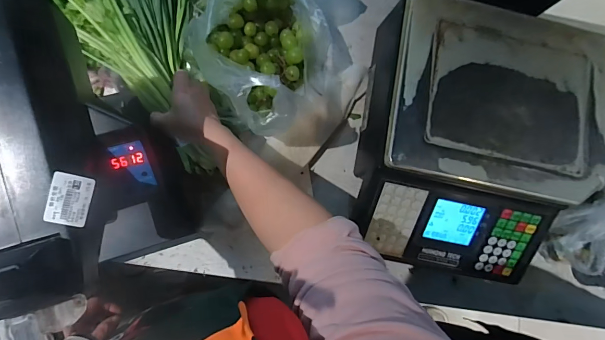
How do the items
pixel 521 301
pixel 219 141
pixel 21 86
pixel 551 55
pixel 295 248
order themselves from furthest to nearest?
pixel 521 301 > pixel 551 55 > pixel 219 141 > pixel 295 248 > pixel 21 86

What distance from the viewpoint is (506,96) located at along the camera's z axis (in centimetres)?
59.1

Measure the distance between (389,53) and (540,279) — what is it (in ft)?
1.69

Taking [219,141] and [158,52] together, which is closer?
[219,141]

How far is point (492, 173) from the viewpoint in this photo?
0.57 meters

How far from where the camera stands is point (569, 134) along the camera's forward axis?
609 millimetres

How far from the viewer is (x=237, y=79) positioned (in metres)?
0.39

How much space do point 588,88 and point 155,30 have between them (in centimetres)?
68.2

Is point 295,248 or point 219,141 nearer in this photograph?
point 295,248

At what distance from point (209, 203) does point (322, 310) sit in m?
0.35

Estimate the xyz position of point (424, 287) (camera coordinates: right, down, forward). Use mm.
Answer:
(216, 213, 667)

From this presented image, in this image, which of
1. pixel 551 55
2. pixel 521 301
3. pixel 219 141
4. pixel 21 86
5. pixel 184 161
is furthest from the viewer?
pixel 521 301

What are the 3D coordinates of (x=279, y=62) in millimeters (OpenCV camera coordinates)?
(-42, -185, 621)

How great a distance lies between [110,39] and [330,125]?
0.38m

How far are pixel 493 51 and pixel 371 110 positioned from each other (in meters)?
0.20

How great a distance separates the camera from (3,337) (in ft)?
0.78

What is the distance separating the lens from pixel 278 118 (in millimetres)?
455

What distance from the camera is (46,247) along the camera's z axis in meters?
0.23

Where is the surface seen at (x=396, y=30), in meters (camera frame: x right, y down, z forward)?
(0.147, -0.223, 0.603)

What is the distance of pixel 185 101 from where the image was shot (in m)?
0.49

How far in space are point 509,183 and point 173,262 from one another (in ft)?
1.80

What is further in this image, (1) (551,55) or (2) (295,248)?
(1) (551,55)

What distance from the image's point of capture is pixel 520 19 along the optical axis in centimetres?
60.2
